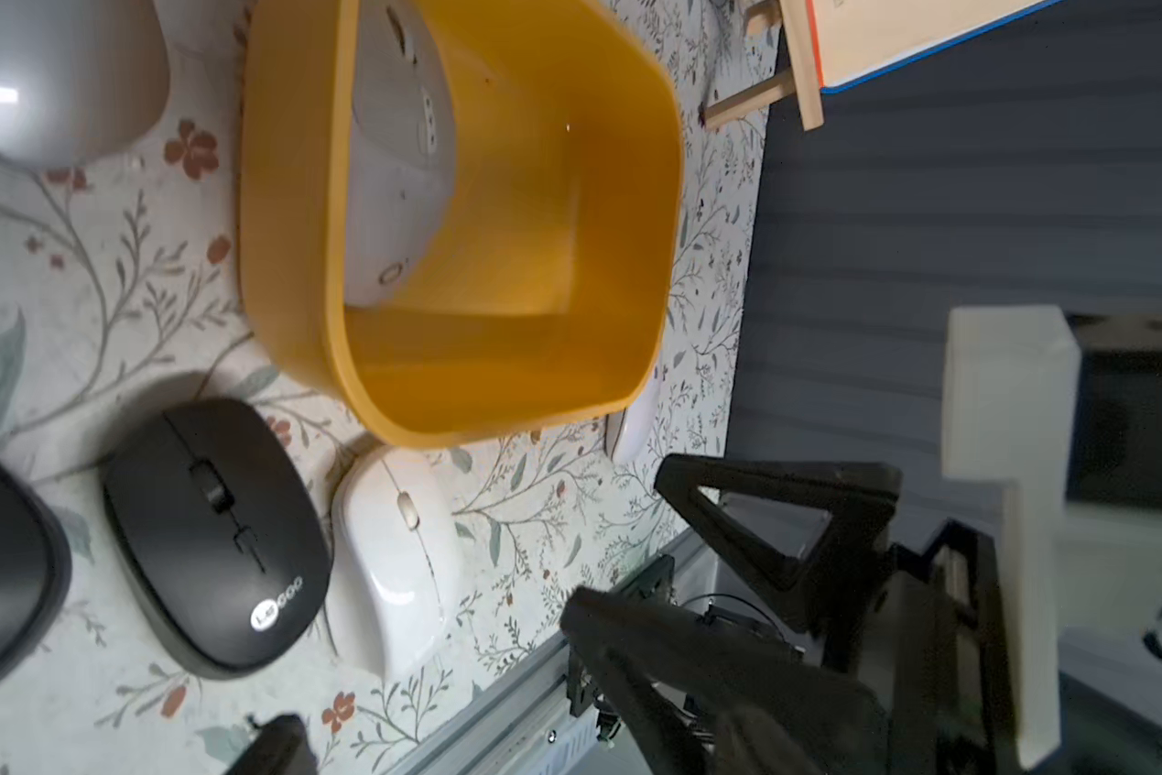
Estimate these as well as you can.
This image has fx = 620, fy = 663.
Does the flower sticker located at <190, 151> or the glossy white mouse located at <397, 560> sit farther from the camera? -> The glossy white mouse
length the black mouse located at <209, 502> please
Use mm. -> ~85 mm
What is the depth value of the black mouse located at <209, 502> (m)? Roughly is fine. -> ~0.19 m
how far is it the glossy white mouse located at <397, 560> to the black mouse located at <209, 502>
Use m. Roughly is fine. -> ~0.09 m
